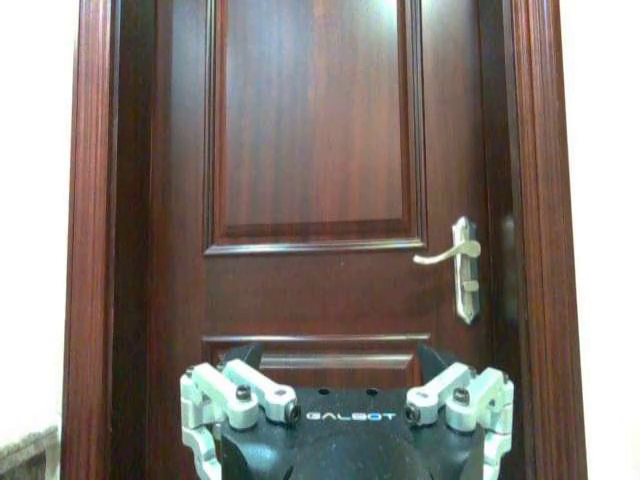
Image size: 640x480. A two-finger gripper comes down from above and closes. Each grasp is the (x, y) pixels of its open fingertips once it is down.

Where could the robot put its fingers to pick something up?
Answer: [[447, 240], [449, 264]]

